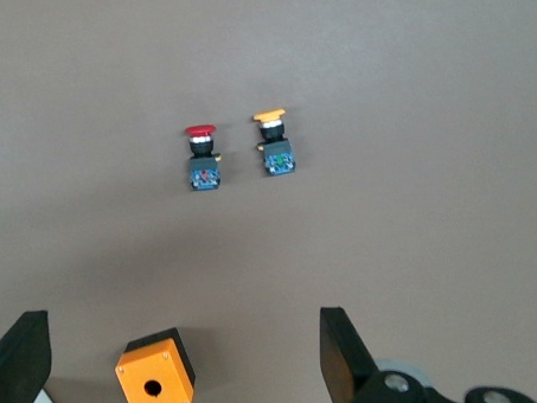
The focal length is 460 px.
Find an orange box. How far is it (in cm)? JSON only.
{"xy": [154, 376], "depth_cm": 55.0}
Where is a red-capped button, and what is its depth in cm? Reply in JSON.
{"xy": [202, 152], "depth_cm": 56.1}
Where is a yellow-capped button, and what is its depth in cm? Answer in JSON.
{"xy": [274, 139], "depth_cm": 55.6}
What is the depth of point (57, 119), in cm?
59.3
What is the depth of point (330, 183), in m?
0.579
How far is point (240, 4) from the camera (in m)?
0.565
